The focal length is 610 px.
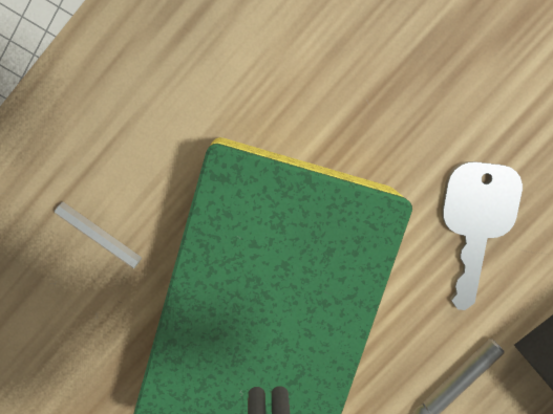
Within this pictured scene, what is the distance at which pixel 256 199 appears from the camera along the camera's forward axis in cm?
18.0

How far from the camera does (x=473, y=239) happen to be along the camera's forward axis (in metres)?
0.21

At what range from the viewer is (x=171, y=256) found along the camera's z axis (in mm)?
209

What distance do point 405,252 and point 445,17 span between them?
0.08 m

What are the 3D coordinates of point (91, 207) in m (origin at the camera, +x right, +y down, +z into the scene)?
(-0.062, 0.000, 0.205)

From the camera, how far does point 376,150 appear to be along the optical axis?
204mm

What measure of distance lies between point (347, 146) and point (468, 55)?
0.05m

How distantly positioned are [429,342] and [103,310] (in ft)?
0.38

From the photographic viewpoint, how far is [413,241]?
8.31 inches

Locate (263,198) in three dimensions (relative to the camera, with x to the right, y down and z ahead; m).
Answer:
(-0.004, -0.002, 0.180)

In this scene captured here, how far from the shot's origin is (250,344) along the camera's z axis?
0.19m

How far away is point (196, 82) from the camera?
19.8cm

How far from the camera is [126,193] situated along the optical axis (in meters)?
0.20

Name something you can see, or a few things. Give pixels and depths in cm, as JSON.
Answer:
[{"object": "key", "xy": [477, 217], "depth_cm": 20.7}, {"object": "sponge", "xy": [268, 300], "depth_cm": 18.7}]
